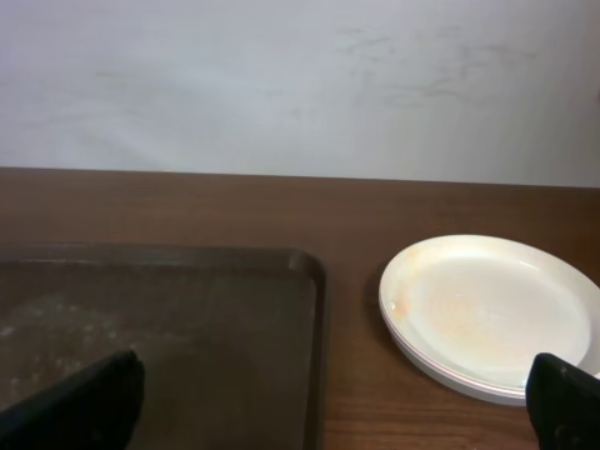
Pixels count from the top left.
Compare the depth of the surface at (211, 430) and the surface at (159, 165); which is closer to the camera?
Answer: The surface at (211, 430)
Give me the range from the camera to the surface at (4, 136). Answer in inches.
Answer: About 25.3 inches
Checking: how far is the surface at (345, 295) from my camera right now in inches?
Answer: About 15.0 inches
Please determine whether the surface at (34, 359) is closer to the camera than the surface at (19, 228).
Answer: Yes
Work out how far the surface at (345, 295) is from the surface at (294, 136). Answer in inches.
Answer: About 11.5 inches
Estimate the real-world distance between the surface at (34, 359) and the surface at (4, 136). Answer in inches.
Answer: About 18.2 inches
